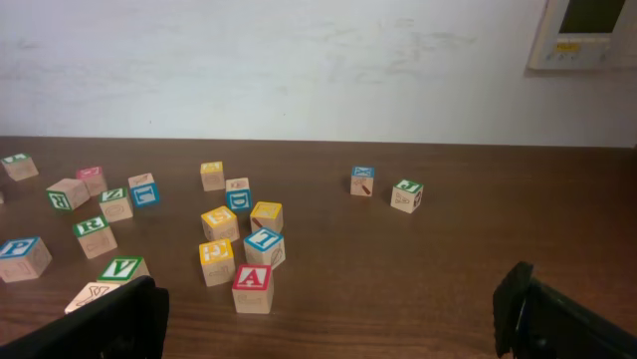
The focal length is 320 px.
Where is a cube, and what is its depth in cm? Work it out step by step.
Location: (25, 255)
Edge pixels: (22, 239), (27, 280)
Size in pixels = sqrt((27 - 22)**2 + (280 - 239)**2) = 41 px
Real size ~ 4.1 cm
Distance from the camera = focal length * real size / size in pixels = 320 * 4.1 / 41 = 32.0 cm
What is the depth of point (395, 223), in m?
0.406
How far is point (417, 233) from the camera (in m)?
0.388
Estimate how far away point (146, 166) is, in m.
0.545
